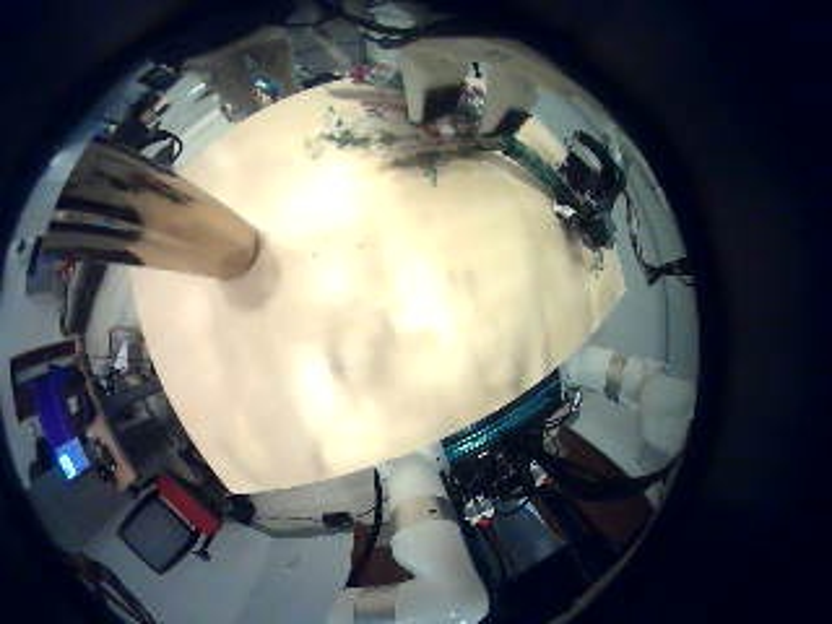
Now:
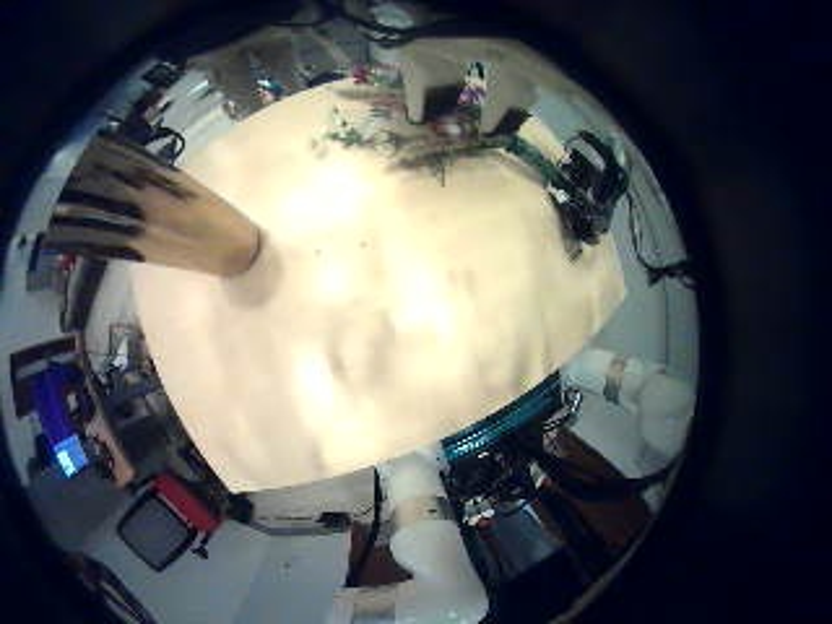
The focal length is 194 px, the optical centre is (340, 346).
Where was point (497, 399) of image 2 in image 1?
[498, 398]
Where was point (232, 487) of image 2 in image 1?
[232, 488]
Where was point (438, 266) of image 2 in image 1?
[436, 266]
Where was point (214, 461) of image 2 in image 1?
[214, 461]
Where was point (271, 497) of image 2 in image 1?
[272, 498]
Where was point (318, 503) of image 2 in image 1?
[319, 503]
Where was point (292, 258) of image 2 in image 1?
[290, 260]
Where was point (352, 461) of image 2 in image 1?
[352, 461]
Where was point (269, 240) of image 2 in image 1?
[267, 242]
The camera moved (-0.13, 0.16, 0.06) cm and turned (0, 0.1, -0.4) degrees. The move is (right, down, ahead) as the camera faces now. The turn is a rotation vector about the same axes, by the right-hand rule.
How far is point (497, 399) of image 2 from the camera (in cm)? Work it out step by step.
In image 1: (498, 398)
Lens distortion: too large to triangulate
Depth by eye ≈ 26.4 cm
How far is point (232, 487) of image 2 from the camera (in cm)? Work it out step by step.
In image 1: (232, 488)
Lens distortion: too large to triangulate
Depth by eye ≈ 36.1 cm
